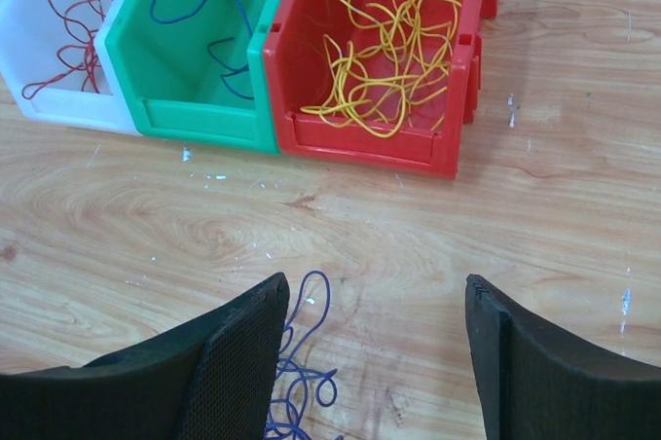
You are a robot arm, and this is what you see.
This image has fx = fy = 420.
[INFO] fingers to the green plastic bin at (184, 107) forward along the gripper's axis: 16.9 centimeters
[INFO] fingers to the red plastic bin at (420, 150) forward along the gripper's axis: 11.6 centimeters
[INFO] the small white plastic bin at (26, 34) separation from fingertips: 37.5 centimeters
